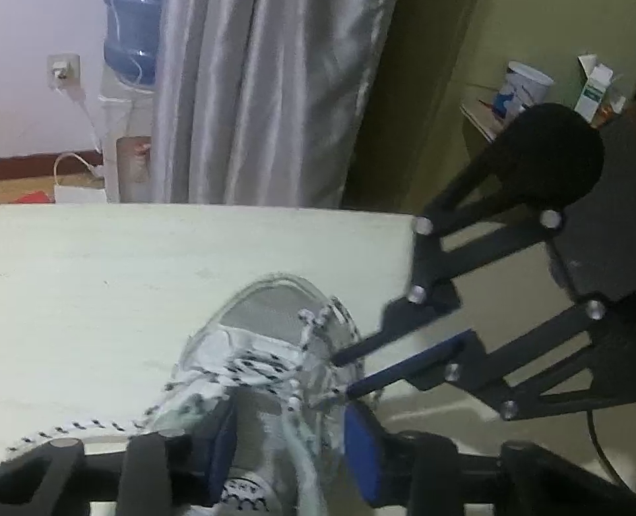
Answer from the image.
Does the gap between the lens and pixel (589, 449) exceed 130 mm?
Yes.
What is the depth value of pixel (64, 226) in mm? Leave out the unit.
346
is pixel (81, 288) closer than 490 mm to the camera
Yes.
